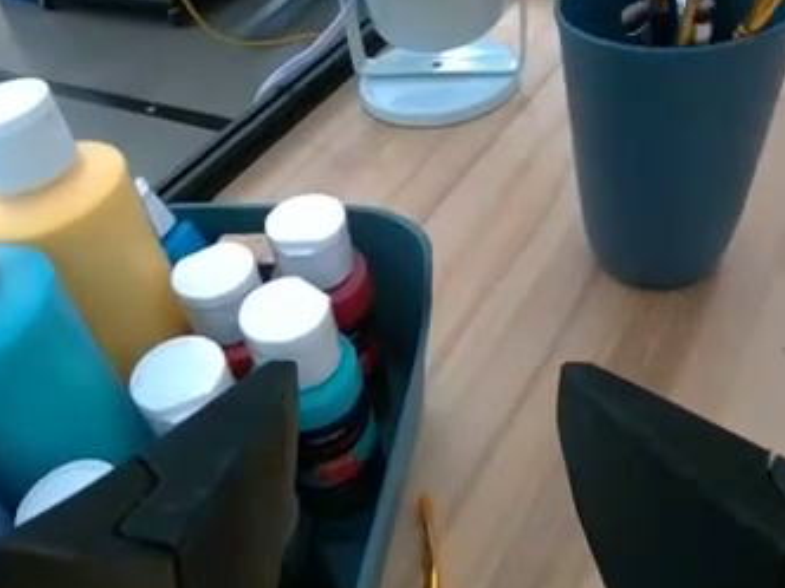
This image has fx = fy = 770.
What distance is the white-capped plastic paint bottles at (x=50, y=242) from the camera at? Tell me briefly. The depth is 20.8 centimetres.
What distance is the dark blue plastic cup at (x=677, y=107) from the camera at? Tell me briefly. The depth is 26.3 centimetres.
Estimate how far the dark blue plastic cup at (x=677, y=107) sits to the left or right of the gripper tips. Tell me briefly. 9.8 centimetres to the right, roughly.
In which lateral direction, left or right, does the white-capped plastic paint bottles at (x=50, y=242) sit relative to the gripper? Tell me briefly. Going by the photo, left.
